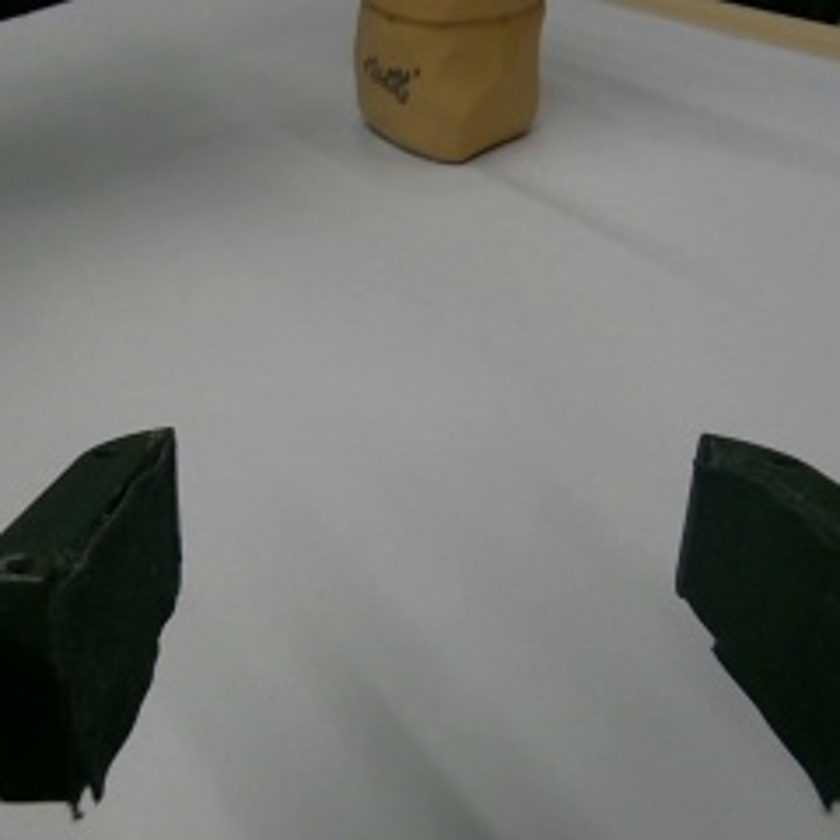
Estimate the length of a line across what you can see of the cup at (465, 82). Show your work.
Actual size ≈ 7.7 cm
Endpoints: (358, 82), (537, 82)
Apparent size = 537 - 358 = 179 px
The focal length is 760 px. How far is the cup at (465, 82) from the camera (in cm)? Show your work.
Depth = focal length · actual size / apparent size = 760 · 7.7 / 179 = 32.7 cm
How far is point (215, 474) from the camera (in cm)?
21.9
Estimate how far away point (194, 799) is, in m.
0.157
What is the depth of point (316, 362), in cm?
24.8
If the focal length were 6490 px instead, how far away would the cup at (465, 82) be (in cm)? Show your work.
Depth = focal length · actual size / apparent size = 6490 · 7.7 / 179 = 279.2 cm
